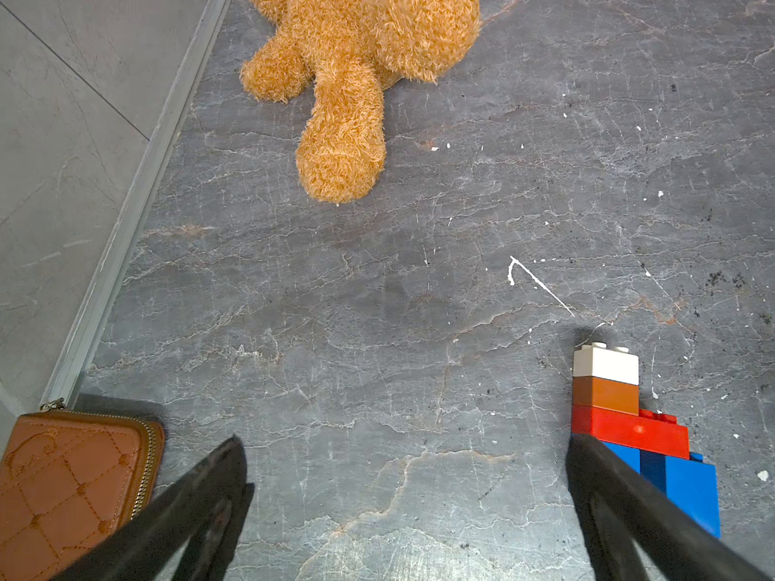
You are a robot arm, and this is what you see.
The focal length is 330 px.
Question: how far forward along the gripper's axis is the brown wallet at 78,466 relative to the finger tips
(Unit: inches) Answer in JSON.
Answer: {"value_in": 3.3}

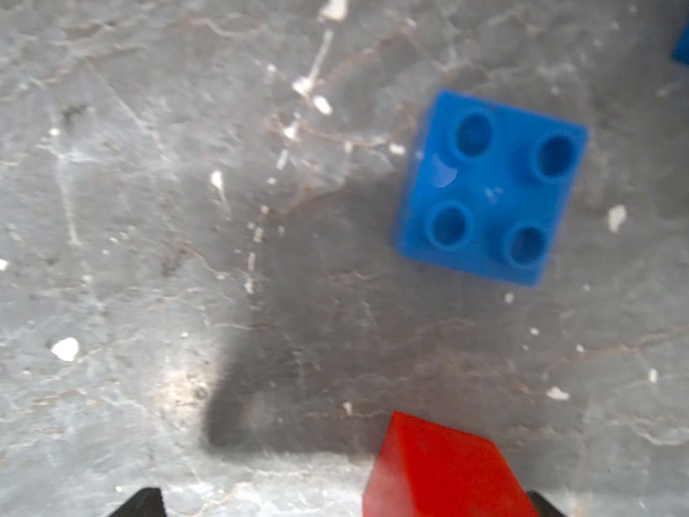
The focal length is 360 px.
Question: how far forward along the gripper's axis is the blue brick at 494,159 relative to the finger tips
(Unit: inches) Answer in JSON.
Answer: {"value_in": 0.6}

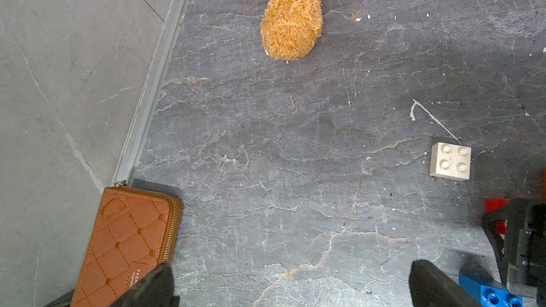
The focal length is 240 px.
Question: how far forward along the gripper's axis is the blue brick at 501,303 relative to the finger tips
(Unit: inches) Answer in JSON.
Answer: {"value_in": 2.4}

